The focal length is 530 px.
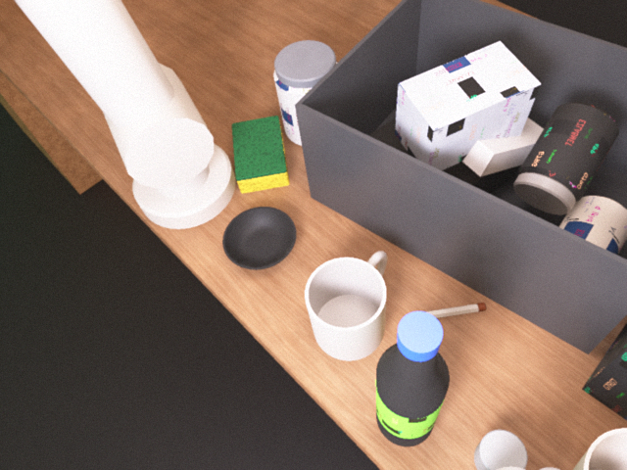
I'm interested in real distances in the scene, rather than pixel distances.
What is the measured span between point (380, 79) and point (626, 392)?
0.459m

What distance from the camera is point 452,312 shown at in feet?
1.961

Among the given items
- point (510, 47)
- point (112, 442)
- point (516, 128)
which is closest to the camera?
point (516, 128)

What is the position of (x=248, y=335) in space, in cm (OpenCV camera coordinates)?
(-18.4, 28.4, 148.7)

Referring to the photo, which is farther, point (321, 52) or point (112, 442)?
point (112, 442)

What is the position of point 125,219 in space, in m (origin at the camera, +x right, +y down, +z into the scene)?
(-0.626, -0.051, 1.756)

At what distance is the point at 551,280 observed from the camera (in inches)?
20.16

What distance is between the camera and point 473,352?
579 millimetres

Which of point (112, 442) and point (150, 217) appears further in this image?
point (112, 442)

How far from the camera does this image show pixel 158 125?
57.0 centimetres

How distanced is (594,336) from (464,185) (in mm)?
211

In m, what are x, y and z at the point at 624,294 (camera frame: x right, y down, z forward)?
(0.272, 0.052, 0.460)

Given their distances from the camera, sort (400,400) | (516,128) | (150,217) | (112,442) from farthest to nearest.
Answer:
(112,442), (150,217), (516,128), (400,400)

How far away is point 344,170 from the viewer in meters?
0.609

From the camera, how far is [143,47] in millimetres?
538

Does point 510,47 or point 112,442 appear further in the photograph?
point 112,442

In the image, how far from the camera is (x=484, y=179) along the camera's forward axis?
0.642 meters

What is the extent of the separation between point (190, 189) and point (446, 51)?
1.293 ft

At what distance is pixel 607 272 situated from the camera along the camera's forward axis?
453mm

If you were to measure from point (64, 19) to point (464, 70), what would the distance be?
0.386m

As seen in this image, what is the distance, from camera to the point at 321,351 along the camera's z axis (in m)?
0.598

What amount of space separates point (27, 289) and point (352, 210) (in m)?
1.374

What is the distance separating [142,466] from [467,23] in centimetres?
124.5
